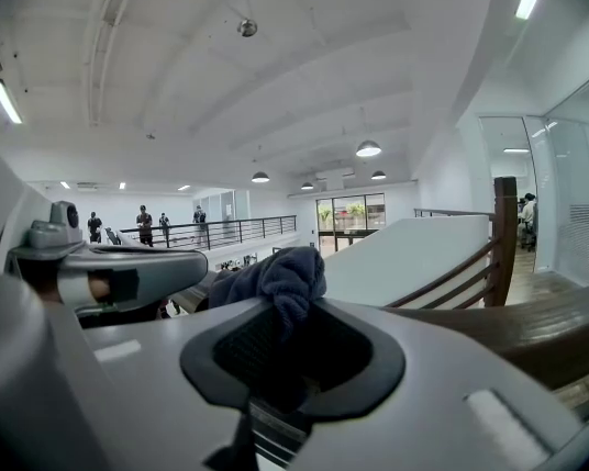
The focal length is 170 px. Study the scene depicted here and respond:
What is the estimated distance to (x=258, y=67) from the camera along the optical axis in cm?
199.5

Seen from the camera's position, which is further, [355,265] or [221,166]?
[221,166]

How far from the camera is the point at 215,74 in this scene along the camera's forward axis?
6.528 feet

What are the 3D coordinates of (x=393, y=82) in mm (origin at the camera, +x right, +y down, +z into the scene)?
(1948, -2911, 2141)

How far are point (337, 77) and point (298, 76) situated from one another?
74.6cm

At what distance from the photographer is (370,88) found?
7.892 feet

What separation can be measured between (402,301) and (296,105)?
13.293 feet

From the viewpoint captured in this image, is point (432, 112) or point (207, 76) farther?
point (207, 76)

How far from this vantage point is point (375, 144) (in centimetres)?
275.8

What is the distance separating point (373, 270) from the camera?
147.7 cm

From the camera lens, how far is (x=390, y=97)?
100.12 inches

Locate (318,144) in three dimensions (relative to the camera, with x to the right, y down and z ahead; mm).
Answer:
(718, -2753, 4558)

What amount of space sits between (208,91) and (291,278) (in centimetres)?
402.1

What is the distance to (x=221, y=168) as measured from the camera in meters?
4.962

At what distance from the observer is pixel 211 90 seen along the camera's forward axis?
93.25 inches

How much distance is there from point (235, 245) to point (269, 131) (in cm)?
376.5

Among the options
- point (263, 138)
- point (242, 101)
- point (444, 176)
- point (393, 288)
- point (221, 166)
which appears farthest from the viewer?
point (221, 166)
